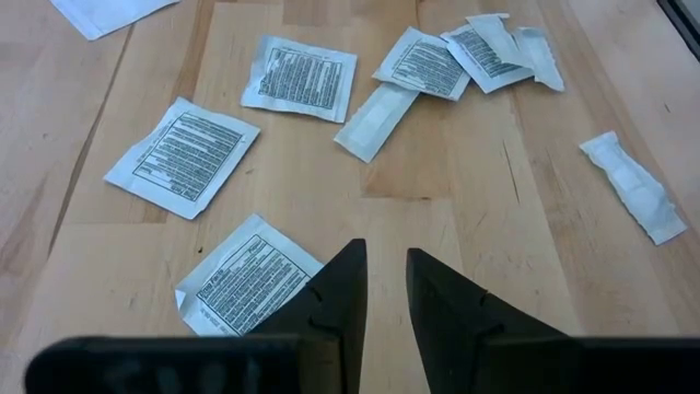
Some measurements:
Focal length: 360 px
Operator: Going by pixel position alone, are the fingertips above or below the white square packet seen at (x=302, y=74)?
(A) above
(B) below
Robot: (B)
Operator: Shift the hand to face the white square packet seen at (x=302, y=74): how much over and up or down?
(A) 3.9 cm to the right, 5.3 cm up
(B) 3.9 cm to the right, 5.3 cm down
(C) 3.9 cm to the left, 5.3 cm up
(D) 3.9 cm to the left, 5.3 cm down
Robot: (C)
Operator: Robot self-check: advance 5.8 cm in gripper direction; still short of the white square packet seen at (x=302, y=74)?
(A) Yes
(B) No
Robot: (A)
